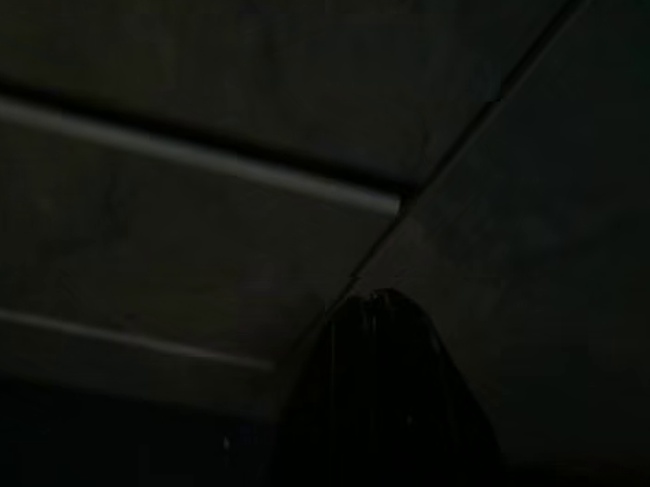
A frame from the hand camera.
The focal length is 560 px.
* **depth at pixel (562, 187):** 19.7 centimeters.
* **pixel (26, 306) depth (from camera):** 39.8 centimeters.
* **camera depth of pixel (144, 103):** 18.8 centimeters.
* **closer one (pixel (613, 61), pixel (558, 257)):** Pixel (613, 61).
